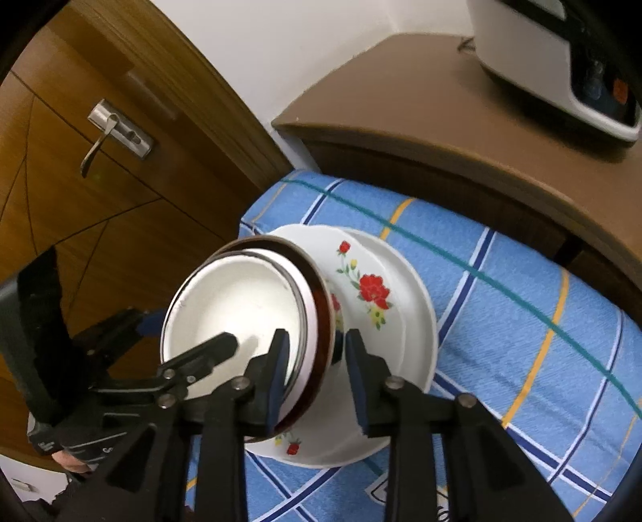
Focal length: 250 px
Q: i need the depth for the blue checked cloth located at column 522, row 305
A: Estimated at 4.9 in.
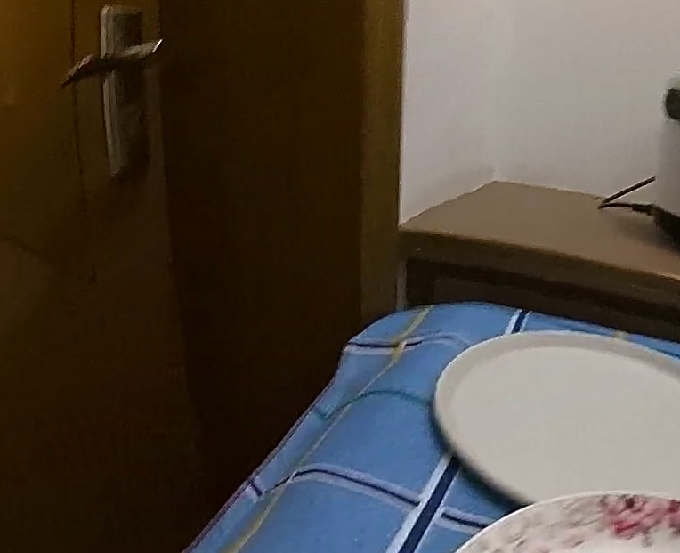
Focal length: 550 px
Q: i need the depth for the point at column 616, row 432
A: Estimated at 10.4 in.
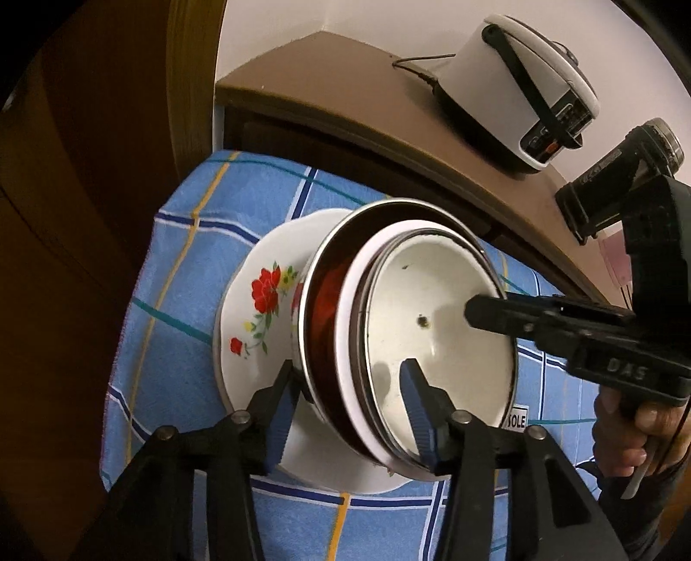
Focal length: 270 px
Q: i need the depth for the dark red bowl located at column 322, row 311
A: Estimated at 3.7 in.
